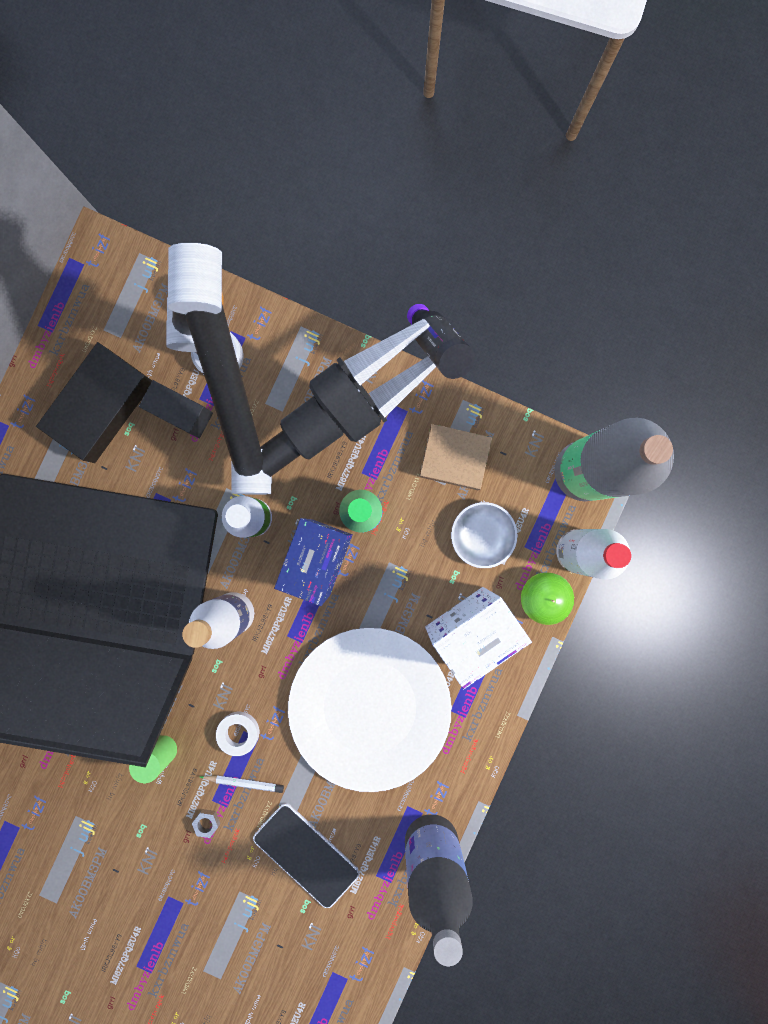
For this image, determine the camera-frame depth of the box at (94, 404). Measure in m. 1.11
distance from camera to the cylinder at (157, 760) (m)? 1.06
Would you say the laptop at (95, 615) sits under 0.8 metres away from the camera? No.
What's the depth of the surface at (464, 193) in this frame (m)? 2.07
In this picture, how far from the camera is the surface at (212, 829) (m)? 1.13
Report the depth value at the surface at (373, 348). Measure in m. 1.03
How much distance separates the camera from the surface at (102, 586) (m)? 1.15
